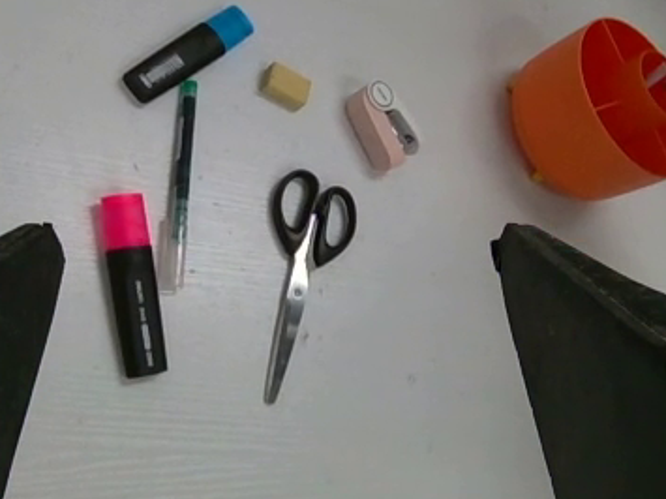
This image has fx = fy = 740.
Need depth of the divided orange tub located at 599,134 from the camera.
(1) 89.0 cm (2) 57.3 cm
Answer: 2
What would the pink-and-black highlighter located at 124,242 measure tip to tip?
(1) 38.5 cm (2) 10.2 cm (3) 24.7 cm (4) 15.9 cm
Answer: 2
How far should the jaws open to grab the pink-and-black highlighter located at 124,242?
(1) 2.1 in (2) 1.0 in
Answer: 2
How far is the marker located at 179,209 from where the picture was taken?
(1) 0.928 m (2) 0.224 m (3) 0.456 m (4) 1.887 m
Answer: 3
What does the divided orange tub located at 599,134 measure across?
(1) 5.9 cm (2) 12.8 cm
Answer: 2
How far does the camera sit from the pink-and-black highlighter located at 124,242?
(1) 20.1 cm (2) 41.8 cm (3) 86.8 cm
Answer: 2
